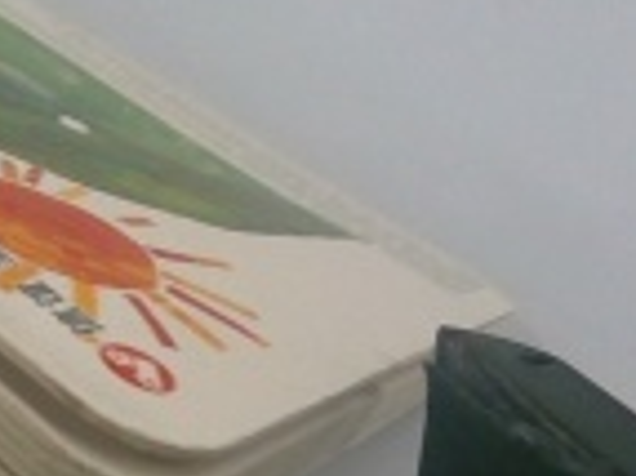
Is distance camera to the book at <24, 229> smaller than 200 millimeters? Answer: Yep.
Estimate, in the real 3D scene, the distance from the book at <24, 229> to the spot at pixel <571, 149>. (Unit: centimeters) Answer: 15.3 centimeters.
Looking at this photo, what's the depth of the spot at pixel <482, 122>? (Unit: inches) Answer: 9.0 inches.
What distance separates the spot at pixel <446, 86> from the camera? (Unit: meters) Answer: 0.234 meters.
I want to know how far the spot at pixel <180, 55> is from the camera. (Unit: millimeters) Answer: 231 millimeters.
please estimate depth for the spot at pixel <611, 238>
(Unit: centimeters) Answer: 21.0 centimeters.
